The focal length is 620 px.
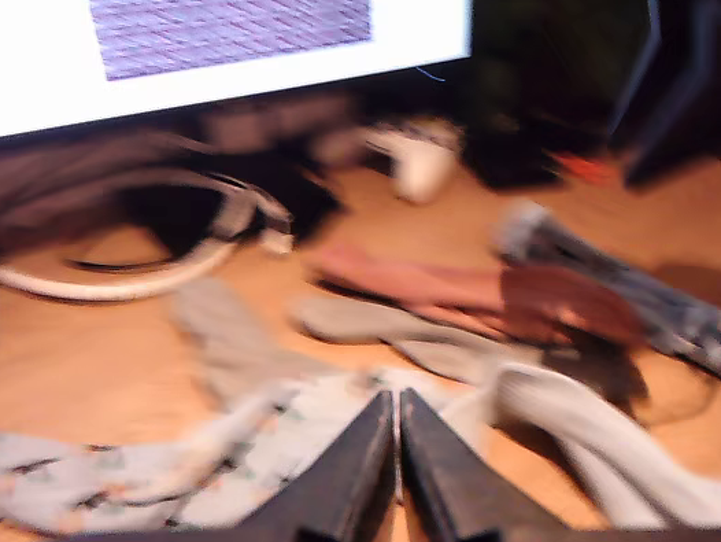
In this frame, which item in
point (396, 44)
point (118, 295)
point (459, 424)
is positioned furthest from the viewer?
point (396, 44)

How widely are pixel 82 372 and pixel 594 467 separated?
32.9 cm

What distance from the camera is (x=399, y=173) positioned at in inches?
25.90

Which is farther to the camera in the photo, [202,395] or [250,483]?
[202,395]

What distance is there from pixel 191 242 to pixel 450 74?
1.072ft

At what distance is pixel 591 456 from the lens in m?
0.330

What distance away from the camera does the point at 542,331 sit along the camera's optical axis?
1.429 ft

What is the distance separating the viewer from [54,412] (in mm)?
395

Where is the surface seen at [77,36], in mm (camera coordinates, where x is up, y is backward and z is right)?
(169, -454, -203)

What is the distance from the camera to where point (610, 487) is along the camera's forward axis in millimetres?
326

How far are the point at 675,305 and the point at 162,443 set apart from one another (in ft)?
1.221

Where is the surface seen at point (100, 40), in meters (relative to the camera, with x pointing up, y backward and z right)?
(0.169, -0.464, -0.191)

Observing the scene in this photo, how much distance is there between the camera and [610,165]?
0.723 metres

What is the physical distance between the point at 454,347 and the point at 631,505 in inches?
6.07

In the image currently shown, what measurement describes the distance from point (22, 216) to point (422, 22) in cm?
42.4

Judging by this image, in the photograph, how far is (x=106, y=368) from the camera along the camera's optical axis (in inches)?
16.88

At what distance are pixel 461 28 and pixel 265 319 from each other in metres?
0.379

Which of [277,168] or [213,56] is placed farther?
[277,168]

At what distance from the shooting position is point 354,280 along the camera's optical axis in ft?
1.597

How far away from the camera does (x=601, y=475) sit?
1.076 ft

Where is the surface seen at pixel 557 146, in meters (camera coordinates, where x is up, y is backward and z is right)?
(0.150, -0.743, 0.237)

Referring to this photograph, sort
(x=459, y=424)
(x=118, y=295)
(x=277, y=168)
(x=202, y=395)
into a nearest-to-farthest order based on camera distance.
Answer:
(x=459, y=424), (x=202, y=395), (x=118, y=295), (x=277, y=168)

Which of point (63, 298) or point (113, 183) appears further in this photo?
point (113, 183)
